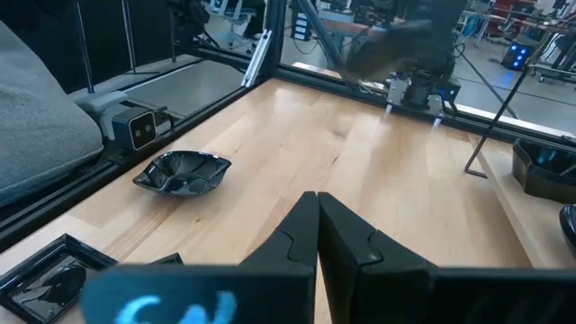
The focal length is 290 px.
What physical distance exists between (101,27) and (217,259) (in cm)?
264.2

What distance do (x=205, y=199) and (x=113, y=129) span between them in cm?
15.2

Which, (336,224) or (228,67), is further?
(228,67)

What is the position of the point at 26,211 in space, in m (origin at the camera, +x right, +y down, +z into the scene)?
(-0.261, 0.052, 0.292)

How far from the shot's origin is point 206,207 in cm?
34.6

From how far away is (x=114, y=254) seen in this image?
27.7 cm

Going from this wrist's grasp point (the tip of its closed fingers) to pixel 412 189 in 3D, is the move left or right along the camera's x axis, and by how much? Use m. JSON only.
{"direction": "right", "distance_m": 0.180}

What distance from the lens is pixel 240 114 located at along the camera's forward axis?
554mm

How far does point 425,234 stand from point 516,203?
0.389 feet

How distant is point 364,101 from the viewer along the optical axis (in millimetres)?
700

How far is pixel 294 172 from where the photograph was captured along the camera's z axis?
1.412 ft

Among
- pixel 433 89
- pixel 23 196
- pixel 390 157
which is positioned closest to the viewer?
pixel 23 196

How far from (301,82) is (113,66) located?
238.6 centimetres

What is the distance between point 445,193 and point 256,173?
288 mm

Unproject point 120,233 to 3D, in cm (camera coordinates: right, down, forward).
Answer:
(-17.0, 7.5, 29.8)

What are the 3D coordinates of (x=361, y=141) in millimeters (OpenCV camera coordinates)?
(139, -34, 537)

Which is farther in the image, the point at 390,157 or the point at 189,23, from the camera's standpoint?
the point at 189,23

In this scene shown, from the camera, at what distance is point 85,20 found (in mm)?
2120

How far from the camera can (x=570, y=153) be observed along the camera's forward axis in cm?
42.2

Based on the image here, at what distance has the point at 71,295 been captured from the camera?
0.767 ft

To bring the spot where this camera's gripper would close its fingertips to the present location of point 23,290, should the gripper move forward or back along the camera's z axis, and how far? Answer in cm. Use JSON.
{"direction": "forward", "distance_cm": 12.3}

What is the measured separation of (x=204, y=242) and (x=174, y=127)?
0.220m

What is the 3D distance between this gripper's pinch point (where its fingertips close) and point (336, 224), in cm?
3.1

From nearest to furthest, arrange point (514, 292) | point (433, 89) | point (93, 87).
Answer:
point (514, 292) → point (433, 89) → point (93, 87)

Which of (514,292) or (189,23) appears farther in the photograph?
(189,23)

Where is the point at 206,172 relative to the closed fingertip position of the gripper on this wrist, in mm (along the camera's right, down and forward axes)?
(-106, -4, 243)

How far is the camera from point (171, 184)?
0.336m
